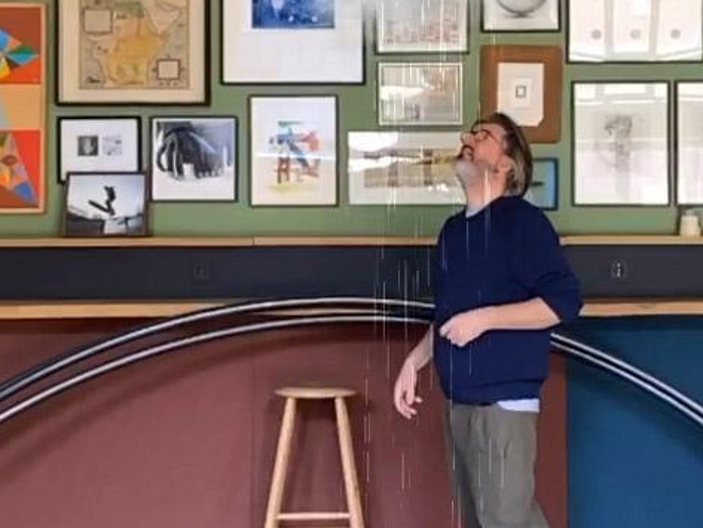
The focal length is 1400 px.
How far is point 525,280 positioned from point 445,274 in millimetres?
271

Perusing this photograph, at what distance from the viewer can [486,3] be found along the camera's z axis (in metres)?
5.11

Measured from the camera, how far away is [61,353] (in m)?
5.01

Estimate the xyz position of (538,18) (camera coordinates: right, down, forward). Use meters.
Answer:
(0.69, -0.90, 5.10)

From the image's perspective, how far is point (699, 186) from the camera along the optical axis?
16.7 ft

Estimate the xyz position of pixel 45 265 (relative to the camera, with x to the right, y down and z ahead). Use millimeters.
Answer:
(-1099, 5, 5039)

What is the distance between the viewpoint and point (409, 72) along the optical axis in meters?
5.13

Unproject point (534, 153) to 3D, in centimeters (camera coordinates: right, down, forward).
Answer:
(67, -40, 510)

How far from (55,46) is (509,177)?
2.10 m

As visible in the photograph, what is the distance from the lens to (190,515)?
198 inches

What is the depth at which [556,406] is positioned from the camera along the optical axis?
4991 millimetres

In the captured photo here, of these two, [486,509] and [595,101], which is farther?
[595,101]

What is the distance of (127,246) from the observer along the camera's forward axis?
16.5ft

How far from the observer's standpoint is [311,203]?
5.15 metres

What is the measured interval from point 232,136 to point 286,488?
4.25 feet

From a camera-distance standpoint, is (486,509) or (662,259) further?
(662,259)

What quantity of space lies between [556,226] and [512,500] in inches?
64.7

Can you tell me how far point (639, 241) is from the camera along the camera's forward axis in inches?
194

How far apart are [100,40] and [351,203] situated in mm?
1102

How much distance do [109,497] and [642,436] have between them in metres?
1.93
